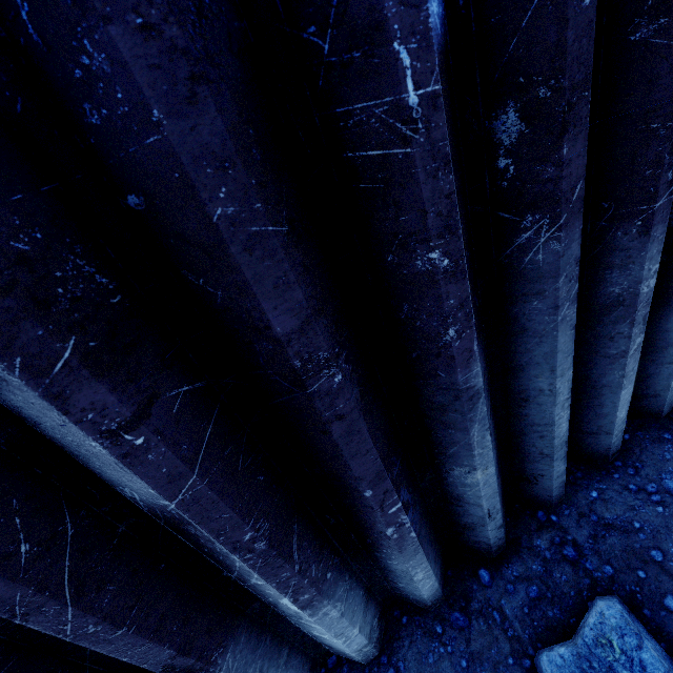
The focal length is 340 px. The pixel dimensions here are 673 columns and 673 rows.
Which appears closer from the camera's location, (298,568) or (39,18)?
(39,18)

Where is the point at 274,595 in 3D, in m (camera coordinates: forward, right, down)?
(1.42, -0.26, 1.10)

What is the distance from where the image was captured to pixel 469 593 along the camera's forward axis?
2072mm

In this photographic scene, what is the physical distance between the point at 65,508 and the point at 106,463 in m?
0.25

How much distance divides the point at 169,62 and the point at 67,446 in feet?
3.04

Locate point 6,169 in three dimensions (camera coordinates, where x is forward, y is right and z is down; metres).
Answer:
(0.63, -0.61, -0.31)

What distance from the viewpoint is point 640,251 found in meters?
1.42

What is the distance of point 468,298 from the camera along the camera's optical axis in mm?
1101

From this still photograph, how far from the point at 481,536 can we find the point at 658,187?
1.94m

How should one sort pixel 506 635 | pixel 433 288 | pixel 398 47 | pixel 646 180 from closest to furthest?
pixel 398 47
pixel 433 288
pixel 646 180
pixel 506 635

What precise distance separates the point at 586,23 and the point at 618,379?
5.50 ft

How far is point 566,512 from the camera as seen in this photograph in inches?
84.4

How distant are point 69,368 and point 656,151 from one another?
1921mm

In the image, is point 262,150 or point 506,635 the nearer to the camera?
point 262,150

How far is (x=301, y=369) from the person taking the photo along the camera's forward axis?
0.95m

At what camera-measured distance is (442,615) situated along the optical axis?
205cm

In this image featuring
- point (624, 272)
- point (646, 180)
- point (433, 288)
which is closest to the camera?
point (433, 288)

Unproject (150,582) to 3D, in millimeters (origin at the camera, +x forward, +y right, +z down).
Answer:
(1178, -650, 859)

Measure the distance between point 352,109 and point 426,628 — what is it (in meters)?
2.66

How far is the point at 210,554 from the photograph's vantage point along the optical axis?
126 cm

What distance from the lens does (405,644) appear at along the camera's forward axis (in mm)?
2014

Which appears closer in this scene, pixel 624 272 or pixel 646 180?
pixel 646 180

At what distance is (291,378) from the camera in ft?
3.23
